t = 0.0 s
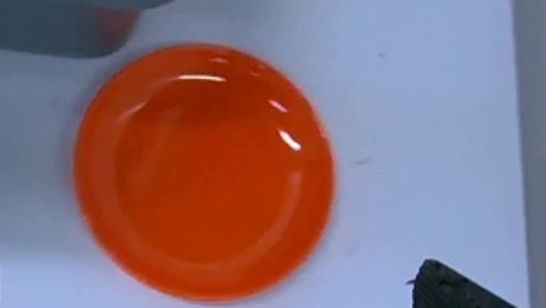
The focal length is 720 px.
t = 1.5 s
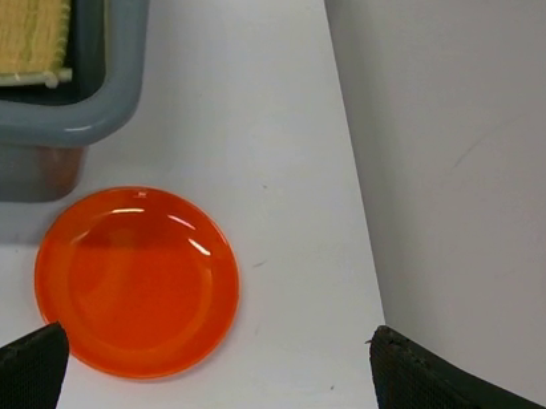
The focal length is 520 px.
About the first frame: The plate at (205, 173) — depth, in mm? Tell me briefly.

Along the camera's viewing axis, the plate at (205, 173) is 420 millimetres out.

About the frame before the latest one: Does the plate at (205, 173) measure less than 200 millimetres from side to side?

yes

